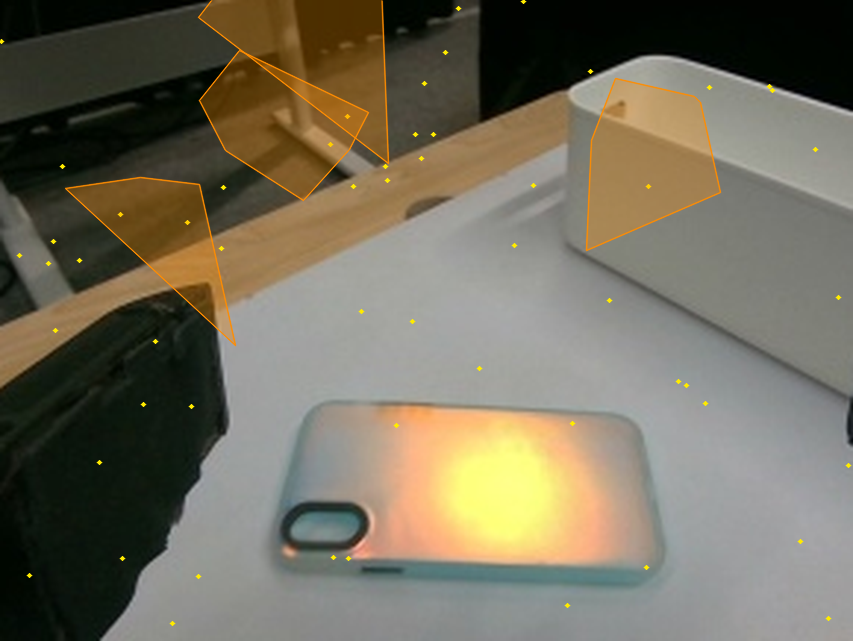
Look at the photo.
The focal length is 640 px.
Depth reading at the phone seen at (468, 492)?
25.0 cm
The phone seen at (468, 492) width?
7.0 cm
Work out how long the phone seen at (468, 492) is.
14.6 cm
